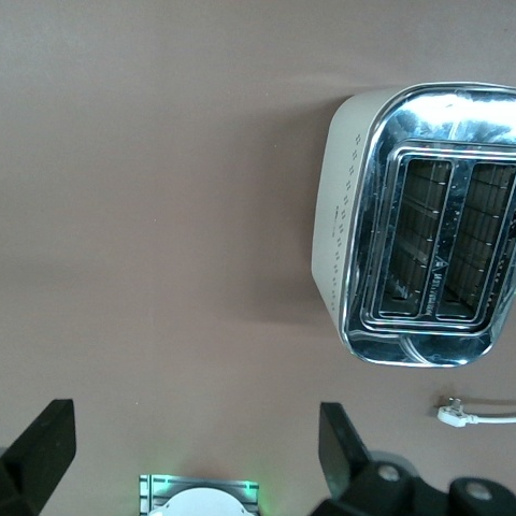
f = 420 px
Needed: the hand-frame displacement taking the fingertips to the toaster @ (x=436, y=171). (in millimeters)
184 to the right; 111 up; 189 forward

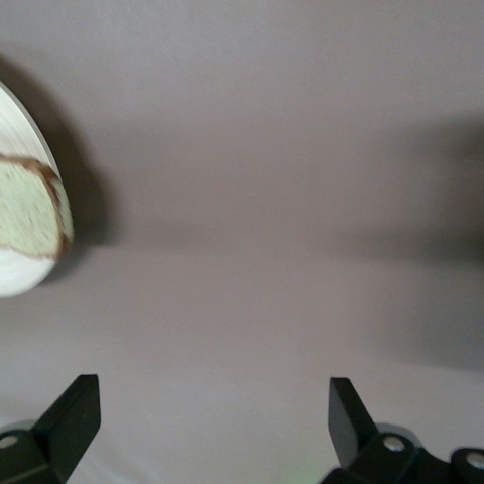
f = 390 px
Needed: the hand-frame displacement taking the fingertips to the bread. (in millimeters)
220 to the left; 76 up; 258 forward

